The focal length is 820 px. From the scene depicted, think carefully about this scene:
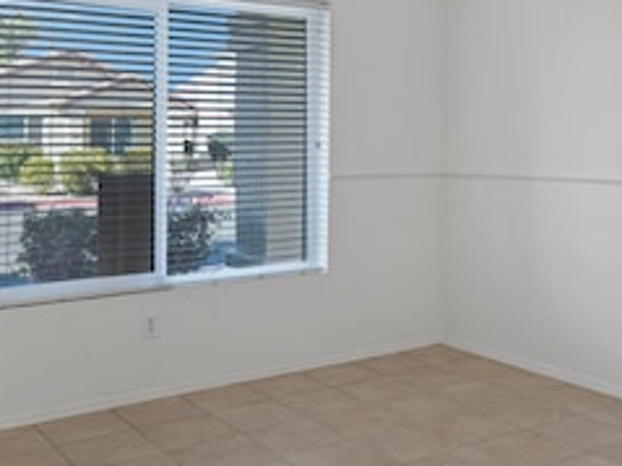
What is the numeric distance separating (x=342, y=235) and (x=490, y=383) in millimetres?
1181

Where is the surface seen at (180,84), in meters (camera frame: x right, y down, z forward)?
(-0.68, -0.79, 4.32)

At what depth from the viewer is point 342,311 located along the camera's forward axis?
16.1 ft

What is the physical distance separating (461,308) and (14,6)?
3.11m

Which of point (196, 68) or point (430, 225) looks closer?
point (196, 68)

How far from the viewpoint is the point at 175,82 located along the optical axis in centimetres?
430

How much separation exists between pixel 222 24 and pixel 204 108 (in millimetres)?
472

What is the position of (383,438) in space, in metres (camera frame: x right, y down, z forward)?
(0.33, 0.89, 3.72)

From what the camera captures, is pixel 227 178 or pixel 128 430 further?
pixel 227 178

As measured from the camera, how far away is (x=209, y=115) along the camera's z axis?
14.6 feet

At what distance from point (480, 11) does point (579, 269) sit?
1656mm

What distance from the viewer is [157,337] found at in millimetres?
4274

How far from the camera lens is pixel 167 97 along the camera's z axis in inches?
168

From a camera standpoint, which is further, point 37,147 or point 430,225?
point 430,225

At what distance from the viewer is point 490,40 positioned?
15.7ft

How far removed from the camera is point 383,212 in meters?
5.02

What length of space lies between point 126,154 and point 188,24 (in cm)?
77

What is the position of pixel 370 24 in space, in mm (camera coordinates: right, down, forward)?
(365, -1262, 4825)

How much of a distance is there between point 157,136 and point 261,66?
75cm

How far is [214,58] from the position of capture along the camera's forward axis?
14.5ft

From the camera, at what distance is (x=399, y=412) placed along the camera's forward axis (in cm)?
405
